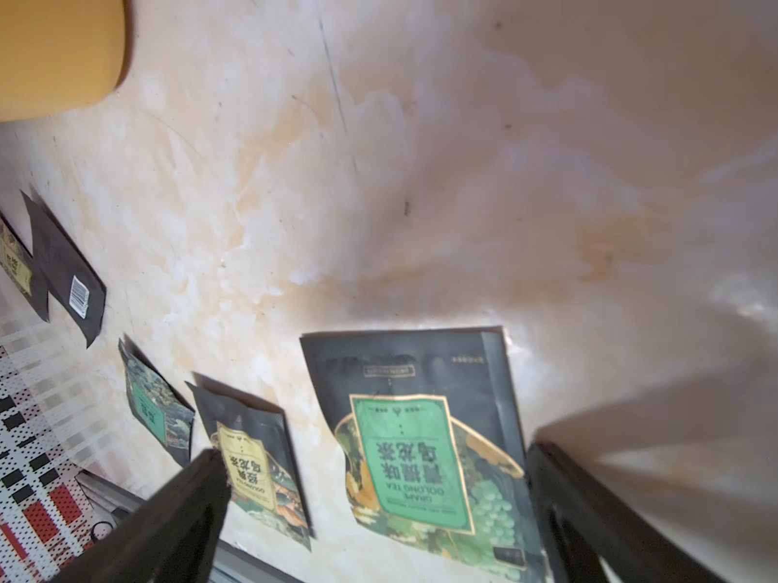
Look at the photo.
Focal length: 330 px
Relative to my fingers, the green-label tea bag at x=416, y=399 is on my right.
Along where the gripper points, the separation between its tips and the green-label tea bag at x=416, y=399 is 2.4 centimetres.
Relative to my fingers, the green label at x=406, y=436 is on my right.
